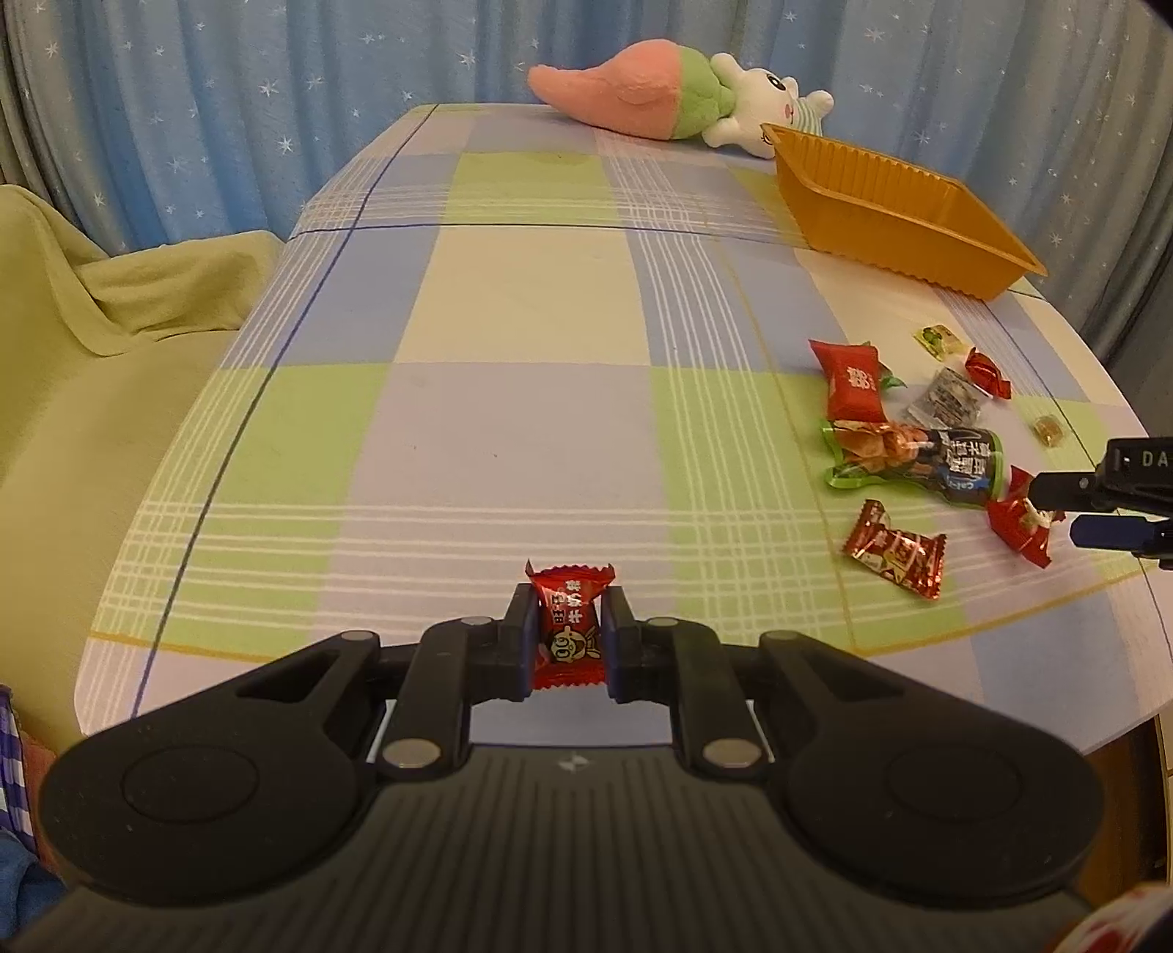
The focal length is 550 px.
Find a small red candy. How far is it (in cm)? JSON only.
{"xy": [571, 632], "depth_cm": 14.3}
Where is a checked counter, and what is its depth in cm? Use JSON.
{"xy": [514, 306], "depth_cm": 33.9}
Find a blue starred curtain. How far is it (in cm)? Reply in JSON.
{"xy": [218, 111], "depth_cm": 67.0}
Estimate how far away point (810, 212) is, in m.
0.39
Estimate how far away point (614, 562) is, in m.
0.23
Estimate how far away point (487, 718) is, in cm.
18.3
